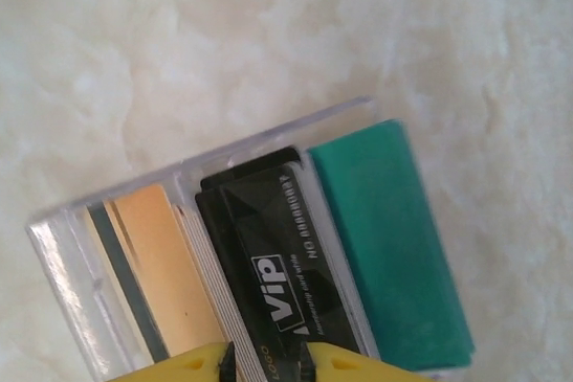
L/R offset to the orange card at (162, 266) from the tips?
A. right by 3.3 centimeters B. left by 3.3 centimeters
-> B
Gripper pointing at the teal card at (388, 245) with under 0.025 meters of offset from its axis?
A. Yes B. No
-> B
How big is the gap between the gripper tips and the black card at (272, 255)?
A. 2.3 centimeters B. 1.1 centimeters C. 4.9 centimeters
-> C
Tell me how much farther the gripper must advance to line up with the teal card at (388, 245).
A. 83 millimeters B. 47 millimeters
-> B
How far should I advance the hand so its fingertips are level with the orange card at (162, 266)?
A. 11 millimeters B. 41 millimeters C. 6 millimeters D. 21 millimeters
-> B
